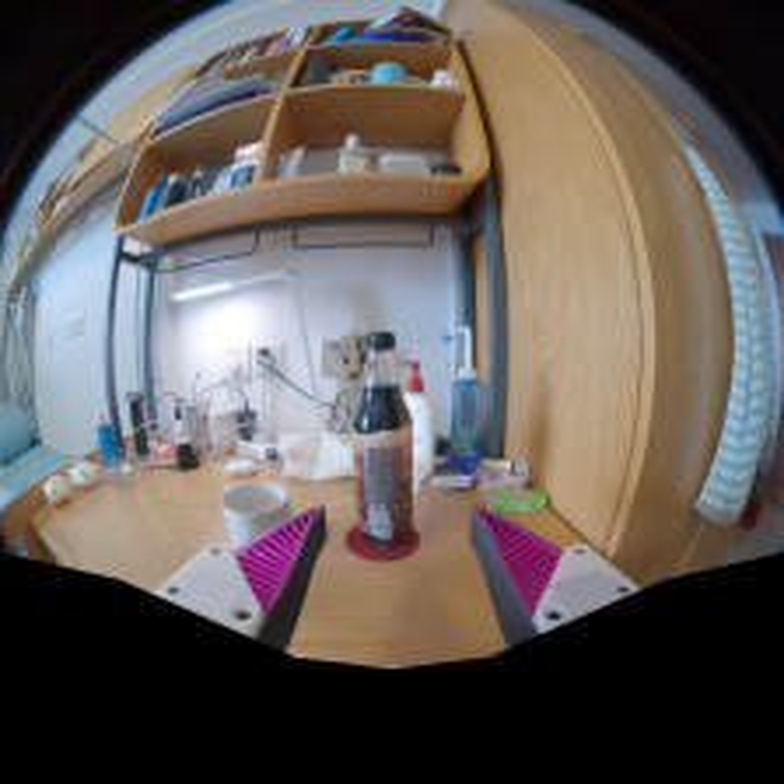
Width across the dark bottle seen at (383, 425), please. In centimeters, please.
5.7 cm
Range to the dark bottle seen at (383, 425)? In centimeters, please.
30.1 cm
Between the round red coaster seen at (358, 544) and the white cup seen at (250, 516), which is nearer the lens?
the white cup
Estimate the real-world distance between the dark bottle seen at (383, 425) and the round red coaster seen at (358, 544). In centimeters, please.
15.4 cm
